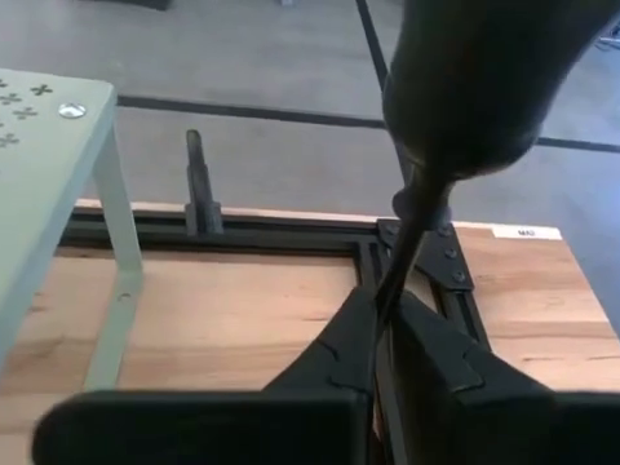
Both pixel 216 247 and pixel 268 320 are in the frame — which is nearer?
pixel 268 320

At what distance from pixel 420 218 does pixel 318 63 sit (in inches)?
84.15

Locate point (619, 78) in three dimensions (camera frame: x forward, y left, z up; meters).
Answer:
(2.530, -1.988, 0.995)

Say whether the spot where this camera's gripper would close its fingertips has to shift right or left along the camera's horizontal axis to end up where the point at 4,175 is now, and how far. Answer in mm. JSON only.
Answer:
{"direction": "left", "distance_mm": 108}

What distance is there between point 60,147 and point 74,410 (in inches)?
5.01

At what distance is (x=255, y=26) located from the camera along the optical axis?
86.91 inches

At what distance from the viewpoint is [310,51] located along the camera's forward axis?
212.6 centimetres

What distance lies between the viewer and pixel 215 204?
0.960 ft

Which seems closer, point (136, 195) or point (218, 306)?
point (218, 306)

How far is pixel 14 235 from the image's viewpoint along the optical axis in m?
0.115

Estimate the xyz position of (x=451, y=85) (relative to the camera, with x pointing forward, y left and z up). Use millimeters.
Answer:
(70, -24, 25)

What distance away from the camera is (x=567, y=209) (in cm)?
154.6

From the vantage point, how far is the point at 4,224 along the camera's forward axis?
11.7 centimetres

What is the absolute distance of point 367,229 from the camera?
0.312 m

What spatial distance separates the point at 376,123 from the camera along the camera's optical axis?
5.864 feet

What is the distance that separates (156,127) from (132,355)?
1471 mm

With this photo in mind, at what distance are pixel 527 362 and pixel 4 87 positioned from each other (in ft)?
0.993

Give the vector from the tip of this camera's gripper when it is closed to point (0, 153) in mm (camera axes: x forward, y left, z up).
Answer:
(26, 113, 43)

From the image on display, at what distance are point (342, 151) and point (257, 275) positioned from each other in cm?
138.3

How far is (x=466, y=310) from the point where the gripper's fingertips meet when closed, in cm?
18.2

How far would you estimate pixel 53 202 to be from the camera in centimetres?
12.6

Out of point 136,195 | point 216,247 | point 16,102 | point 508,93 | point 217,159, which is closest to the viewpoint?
point 508,93

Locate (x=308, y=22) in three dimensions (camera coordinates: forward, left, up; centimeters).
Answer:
(234.3, 0.8, 117.1)

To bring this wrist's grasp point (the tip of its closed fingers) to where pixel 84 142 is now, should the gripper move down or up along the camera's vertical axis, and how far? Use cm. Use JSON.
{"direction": "up", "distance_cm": 4.9}

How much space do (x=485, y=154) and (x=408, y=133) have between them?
0.015 metres

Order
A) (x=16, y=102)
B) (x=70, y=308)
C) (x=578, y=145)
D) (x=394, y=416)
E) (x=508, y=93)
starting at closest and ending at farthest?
(x=508, y=93) → (x=16, y=102) → (x=394, y=416) → (x=70, y=308) → (x=578, y=145)
